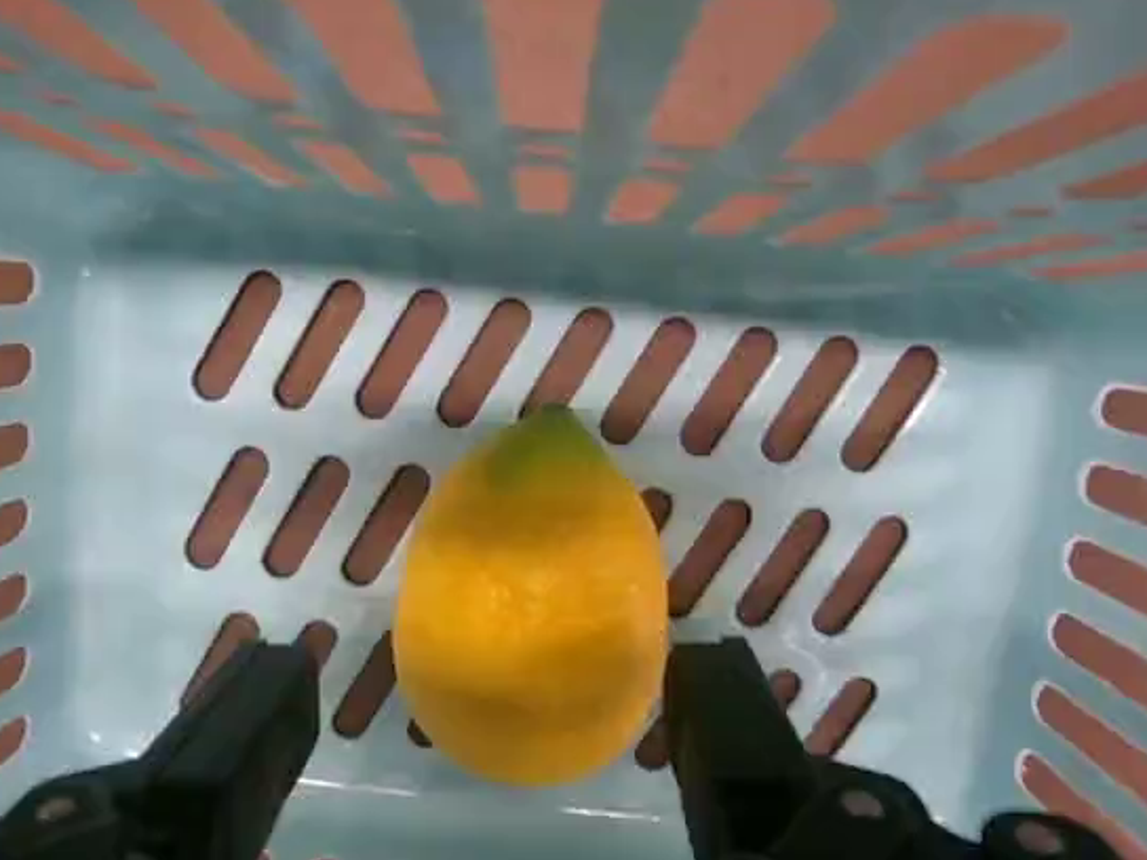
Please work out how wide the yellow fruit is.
0.060 m.
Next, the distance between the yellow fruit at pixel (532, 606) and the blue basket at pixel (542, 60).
0.112 m.
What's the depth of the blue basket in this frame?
0.087 m.
